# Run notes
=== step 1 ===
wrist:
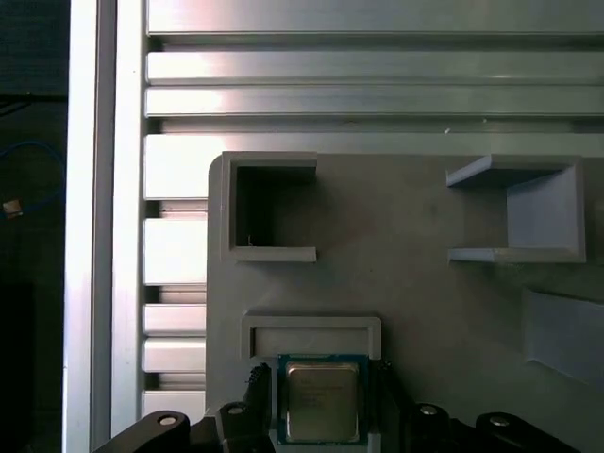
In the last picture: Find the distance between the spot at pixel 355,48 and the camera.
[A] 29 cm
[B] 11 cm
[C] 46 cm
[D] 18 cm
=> [D] 18 cm
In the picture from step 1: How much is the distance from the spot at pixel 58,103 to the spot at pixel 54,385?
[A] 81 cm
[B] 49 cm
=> [A] 81 cm
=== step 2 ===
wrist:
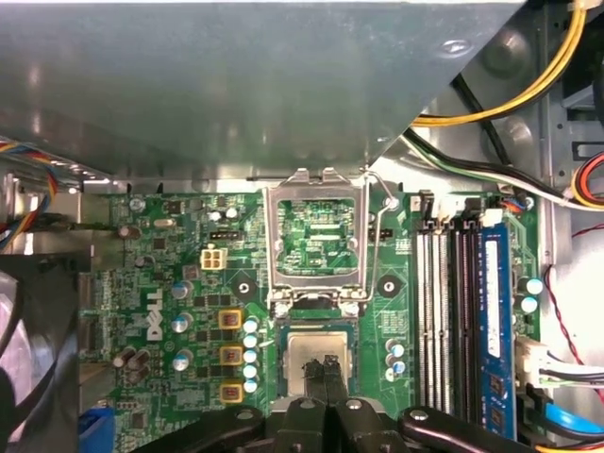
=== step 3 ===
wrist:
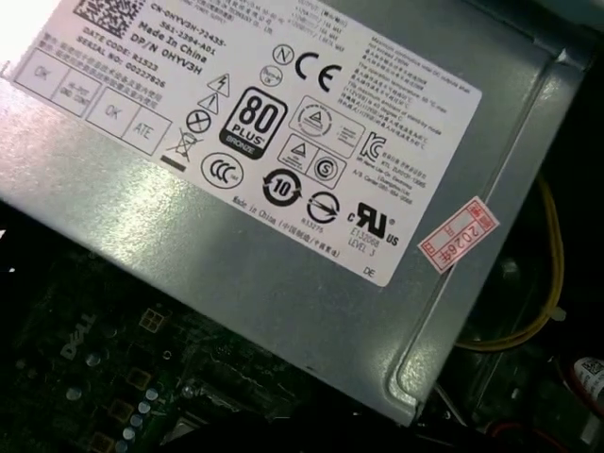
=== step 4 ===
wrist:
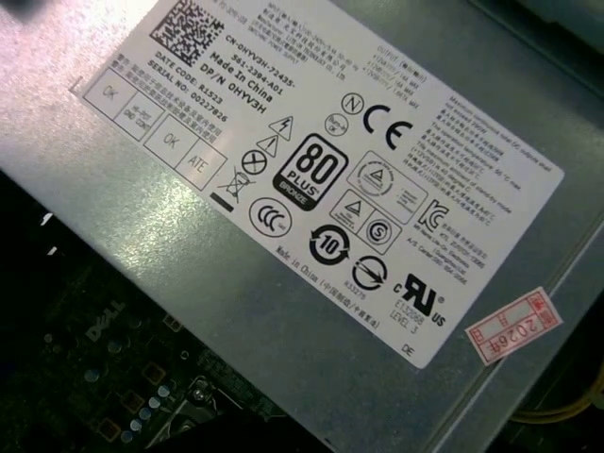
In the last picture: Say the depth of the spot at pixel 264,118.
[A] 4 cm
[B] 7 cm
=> [B] 7 cm
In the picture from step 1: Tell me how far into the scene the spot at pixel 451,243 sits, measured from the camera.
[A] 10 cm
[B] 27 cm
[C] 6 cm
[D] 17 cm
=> [D] 17 cm
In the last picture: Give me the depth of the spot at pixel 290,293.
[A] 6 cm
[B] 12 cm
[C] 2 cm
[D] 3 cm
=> [A] 6 cm
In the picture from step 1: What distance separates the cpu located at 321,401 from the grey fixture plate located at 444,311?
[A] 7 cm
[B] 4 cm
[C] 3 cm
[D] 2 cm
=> [A] 7 cm
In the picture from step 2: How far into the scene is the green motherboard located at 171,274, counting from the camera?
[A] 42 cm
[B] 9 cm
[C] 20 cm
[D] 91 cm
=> [C] 20 cm
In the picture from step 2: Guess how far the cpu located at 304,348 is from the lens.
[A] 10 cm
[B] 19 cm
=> [B] 19 cm
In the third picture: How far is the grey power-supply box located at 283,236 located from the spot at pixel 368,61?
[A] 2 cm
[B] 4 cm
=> [B] 4 cm
